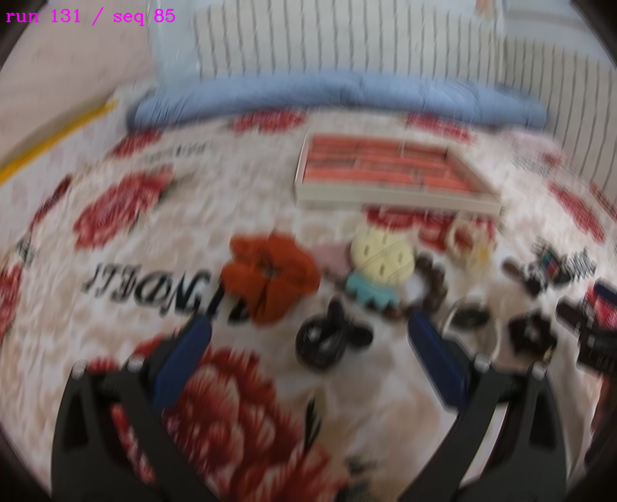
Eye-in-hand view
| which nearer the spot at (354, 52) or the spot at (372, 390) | the spot at (372, 390) |
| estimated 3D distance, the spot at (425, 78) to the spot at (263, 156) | 913 millimetres |
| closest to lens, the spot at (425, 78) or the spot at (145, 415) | the spot at (145, 415) |
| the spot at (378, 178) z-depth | 374 millimetres |
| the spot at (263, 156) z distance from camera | 453 millimetres |
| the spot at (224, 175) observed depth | 402 millimetres |
